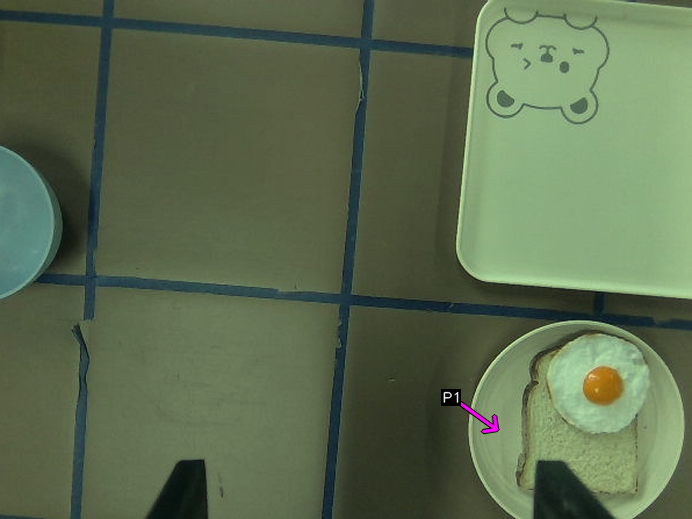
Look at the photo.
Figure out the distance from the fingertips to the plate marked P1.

Approximately 383 mm.

